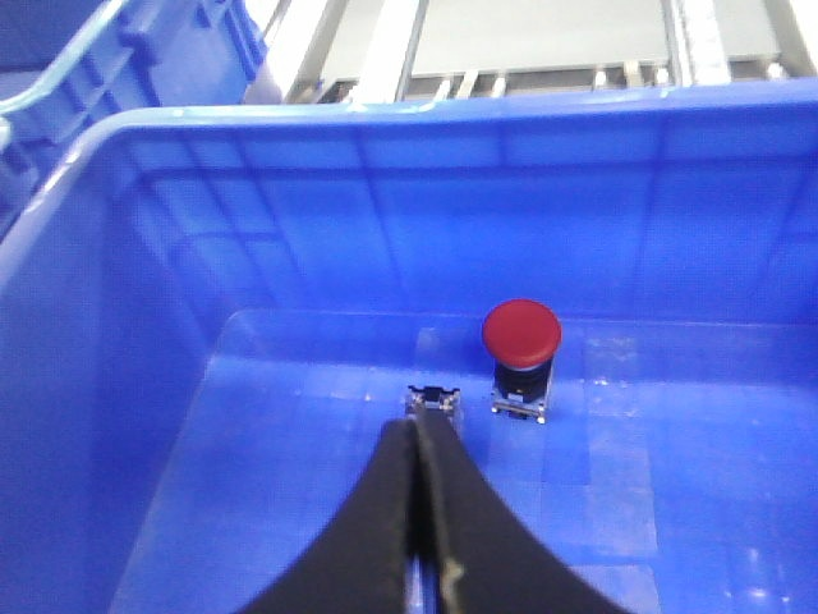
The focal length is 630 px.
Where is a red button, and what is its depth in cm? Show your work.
Location: (520, 329)
Edge pixels: (482, 334), (560, 334)
Span in the image = 560 - 482 = 78 px
Physical span ~ 3.7 cm
Distance from the camera = focal length * physical span / span in the image = 630 * 3.7 / 78 = 29.9 cm
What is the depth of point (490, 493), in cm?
8.6
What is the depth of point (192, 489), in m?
0.367
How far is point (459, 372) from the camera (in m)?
0.384
